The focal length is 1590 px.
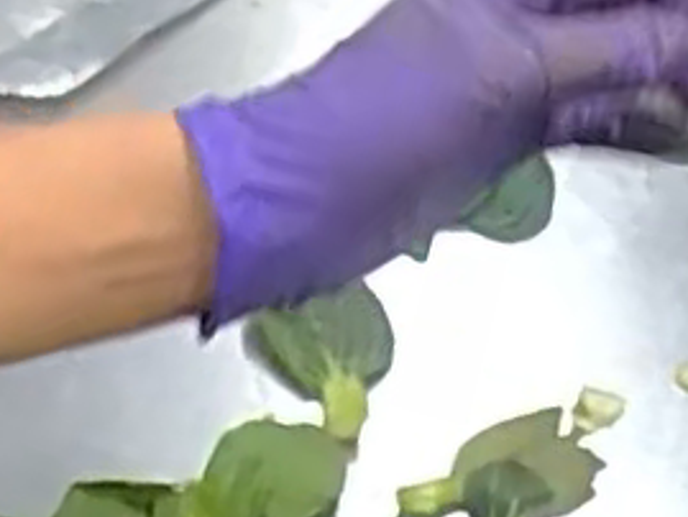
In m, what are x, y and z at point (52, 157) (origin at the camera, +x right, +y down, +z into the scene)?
(-0.076, -0.026, 0.413)

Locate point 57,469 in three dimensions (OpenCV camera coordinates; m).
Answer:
(-0.118, 0.087, 0.662)

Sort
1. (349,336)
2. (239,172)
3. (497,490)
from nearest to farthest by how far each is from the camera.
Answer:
(239,172) → (497,490) → (349,336)

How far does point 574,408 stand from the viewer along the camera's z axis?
70.1 cm

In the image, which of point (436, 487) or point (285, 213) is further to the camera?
point (436, 487)

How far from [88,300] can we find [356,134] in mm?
84

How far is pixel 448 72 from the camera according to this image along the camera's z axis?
40.3cm

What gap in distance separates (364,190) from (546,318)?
350mm

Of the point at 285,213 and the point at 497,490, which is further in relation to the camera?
the point at 497,490

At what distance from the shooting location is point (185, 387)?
684 millimetres

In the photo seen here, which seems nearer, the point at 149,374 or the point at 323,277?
the point at 323,277

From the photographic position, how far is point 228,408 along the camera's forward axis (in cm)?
68.6

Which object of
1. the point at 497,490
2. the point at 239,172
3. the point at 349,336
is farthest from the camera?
the point at 349,336

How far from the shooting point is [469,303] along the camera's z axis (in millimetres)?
743

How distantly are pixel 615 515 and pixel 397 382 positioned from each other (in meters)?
0.107

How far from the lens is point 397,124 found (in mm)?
400

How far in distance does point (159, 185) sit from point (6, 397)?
29.7 cm

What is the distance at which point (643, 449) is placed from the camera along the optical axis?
0.695 meters

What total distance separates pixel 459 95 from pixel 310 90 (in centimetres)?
3.8

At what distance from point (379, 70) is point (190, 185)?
5.6 cm

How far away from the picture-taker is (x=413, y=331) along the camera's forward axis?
0.727m

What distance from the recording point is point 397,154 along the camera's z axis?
15.78 inches

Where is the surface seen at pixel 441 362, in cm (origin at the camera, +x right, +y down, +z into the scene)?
(4.3, 4.6, 71.5)
